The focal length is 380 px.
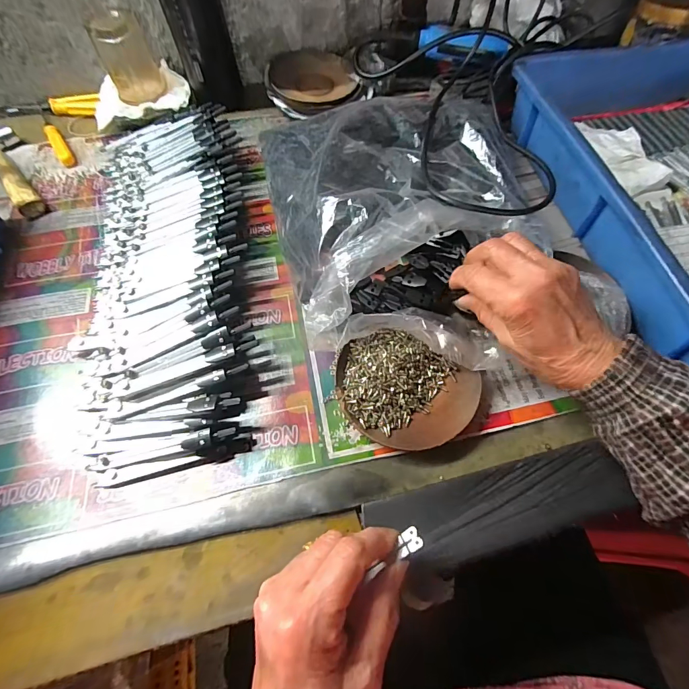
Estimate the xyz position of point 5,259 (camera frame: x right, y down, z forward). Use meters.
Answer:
(-0.332, -0.084, 0.387)

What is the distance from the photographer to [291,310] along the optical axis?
0.362 metres

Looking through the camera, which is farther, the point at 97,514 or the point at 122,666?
the point at 122,666

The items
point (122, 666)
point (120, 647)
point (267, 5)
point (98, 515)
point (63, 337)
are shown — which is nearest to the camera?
point (120, 647)

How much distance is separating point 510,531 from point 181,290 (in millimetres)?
318

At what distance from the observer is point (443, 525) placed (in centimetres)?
26.8

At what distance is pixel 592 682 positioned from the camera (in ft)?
1.088

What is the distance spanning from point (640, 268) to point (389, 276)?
21.5 centimetres

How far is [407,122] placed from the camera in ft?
1.288

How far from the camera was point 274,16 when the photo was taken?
0.477m

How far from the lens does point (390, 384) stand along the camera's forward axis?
30.3 centimetres

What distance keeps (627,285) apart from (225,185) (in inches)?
15.43

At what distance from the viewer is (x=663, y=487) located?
0.226m

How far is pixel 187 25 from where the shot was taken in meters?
0.418

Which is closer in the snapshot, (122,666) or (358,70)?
(358,70)

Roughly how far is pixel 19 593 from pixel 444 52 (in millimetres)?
665

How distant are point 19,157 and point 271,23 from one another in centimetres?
35.1

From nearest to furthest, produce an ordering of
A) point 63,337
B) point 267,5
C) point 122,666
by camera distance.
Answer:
1. point 63,337
2. point 267,5
3. point 122,666

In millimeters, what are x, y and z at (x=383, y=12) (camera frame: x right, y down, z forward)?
(54, -450, 497)

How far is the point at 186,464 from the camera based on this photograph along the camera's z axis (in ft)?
0.980

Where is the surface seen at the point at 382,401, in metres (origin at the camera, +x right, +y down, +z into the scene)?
(0.030, 0.044, 0.301)

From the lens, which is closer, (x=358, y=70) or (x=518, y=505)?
(x=518, y=505)

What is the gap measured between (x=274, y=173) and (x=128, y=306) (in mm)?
194
